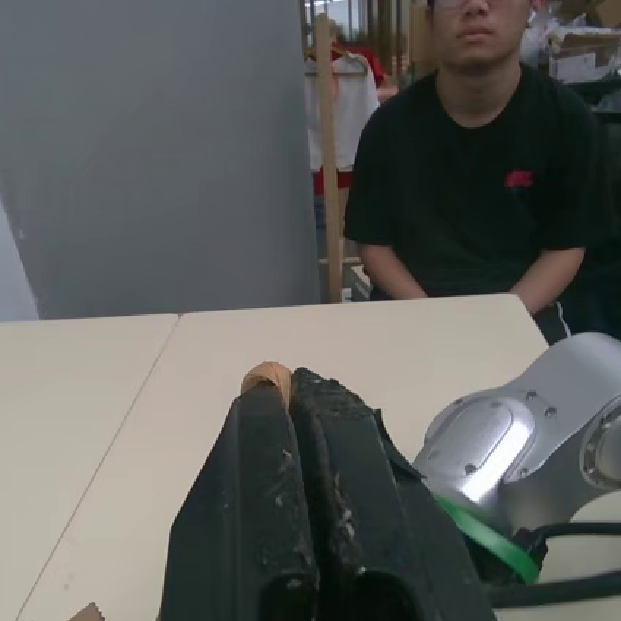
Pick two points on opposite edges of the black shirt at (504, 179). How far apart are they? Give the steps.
Real span ~ 39.9 cm
Opposite edges: (350, 194), (603, 171)
Apparent span = sqrt((603 - 350)**2 + (194 - 171)**2) = 254 px
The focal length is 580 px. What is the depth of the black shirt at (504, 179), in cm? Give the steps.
Depth = focal length * real span / apparent span = 580 * 39.9 / 254 = 91.1 cm
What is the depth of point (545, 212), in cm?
93.7
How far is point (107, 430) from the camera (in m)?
0.519
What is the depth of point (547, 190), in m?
0.924
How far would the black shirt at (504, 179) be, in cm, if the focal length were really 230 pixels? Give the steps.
Depth = focal length * real span / apparent span = 230 * 39.9 / 254 = 36.1 cm
